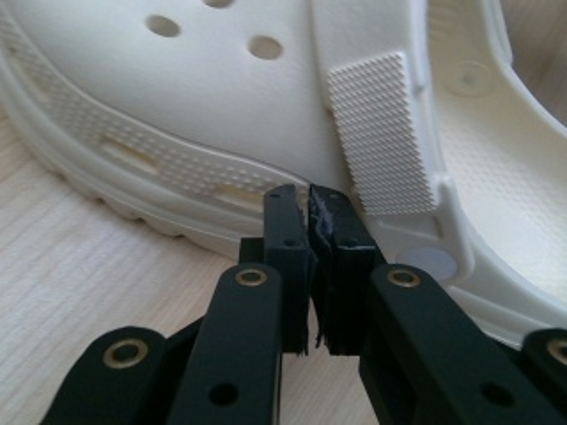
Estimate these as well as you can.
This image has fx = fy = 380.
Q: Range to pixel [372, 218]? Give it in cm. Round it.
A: 10
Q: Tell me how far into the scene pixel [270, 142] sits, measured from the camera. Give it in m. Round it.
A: 0.11
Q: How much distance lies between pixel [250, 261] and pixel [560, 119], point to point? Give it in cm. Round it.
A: 25
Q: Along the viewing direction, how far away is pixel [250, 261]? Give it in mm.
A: 83
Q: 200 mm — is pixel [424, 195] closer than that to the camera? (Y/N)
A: Y.
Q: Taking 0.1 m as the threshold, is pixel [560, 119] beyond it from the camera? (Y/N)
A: Y.
